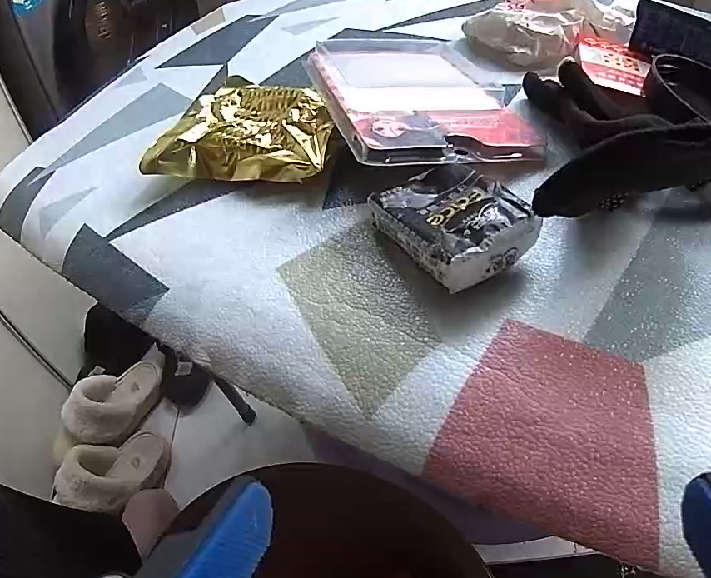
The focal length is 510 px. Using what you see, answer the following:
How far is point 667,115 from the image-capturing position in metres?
0.22

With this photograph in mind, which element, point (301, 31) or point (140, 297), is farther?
point (301, 31)

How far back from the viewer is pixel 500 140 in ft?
0.81

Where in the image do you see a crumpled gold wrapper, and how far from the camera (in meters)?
[241, 134], 0.291 meters

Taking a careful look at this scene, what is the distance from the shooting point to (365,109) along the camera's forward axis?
0.26 metres

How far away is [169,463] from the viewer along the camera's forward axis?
75.1 centimetres

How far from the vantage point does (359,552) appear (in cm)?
40.8

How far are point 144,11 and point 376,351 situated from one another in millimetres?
1187

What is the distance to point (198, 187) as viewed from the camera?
30.2 cm

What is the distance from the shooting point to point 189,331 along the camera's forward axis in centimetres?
23.1

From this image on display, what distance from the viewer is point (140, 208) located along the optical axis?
0.998 feet

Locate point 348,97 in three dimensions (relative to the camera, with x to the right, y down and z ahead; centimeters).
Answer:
(-0.8, -10.5, 27.1)

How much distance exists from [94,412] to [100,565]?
1.064 feet

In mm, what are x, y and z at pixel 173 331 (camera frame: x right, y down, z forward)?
(-88, 18, 236)

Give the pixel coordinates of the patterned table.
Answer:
(562, 388)

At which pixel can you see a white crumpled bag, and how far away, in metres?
(529,26), 0.324 metres

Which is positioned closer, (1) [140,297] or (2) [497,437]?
(2) [497,437]

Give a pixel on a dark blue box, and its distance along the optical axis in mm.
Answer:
(691,30), 257 mm

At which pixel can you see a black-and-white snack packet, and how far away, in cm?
(458, 226), 19.7 cm

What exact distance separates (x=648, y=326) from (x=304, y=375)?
13.6 cm

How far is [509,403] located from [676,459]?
0.06 metres

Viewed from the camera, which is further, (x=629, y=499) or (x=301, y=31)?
(x=301, y=31)
